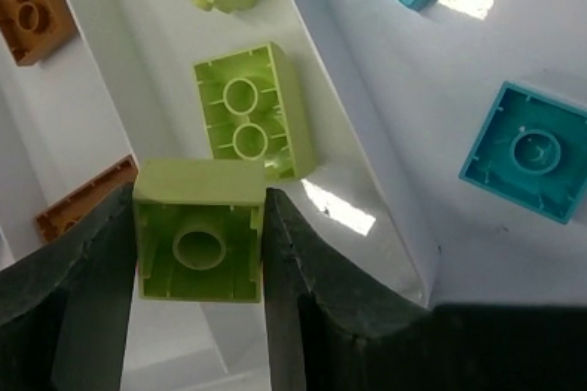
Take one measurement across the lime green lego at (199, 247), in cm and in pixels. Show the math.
Actual size ~ 3.5 cm
Endpoints: (199, 159), (199, 301)
Size in the image = 301 - 159 = 142 px
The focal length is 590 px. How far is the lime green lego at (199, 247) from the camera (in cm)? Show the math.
Depth = focal length * actual size / size in the image = 590 * 3.5 / 142 = 14.5 cm
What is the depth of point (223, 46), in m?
0.224
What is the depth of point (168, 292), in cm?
14.4
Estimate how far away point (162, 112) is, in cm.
23.6
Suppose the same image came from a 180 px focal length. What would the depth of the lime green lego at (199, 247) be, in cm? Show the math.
Depth = focal length * actual size / size in the image = 180 * 3.5 / 142 = 4.4 cm
